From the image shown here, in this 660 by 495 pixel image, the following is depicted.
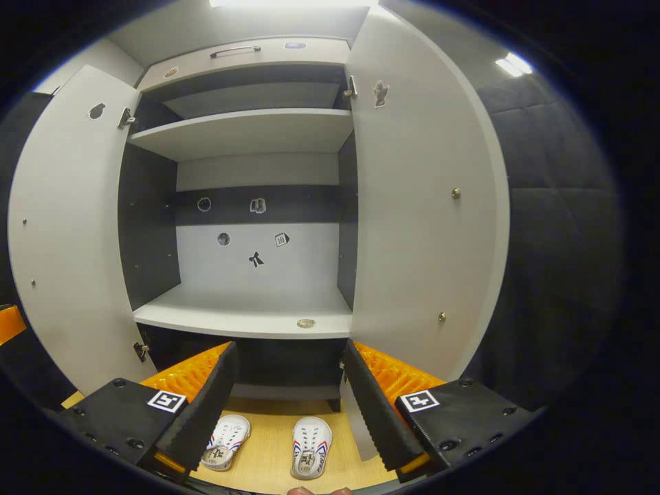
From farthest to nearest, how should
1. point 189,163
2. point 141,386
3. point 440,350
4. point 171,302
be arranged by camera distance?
point 189,163
point 171,302
point 440,350
point 141,386

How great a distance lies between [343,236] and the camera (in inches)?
22.22

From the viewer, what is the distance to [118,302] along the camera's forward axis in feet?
0.847

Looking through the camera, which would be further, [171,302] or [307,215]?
[307,215]

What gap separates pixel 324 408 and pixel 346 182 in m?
0.661

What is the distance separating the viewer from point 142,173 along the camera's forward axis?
349 millimetres

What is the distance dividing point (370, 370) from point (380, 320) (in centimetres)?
15.5

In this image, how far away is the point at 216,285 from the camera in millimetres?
597

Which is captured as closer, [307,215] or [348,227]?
[348,227]

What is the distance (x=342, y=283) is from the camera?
58.4cm

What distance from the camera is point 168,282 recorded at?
49.6 cm

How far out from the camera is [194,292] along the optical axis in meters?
0.508

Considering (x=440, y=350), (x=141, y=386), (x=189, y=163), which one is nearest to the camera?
(x=141, y=386)

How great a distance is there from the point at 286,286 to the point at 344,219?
283mm

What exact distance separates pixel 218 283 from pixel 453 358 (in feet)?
2.136

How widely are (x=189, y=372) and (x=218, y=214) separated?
0.585 metres

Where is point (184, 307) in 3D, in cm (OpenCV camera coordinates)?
(-32.4, 15.6, 40.1)

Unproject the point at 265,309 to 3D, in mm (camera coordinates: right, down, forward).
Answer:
(-140, 155, 451)

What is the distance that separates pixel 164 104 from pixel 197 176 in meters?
0.289

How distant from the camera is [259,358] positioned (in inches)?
19.51

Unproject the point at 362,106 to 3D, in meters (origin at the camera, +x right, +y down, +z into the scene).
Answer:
(0.062, -0.247, 0.275)

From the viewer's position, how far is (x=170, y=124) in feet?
0.939

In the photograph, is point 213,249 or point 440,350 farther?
point 213,249
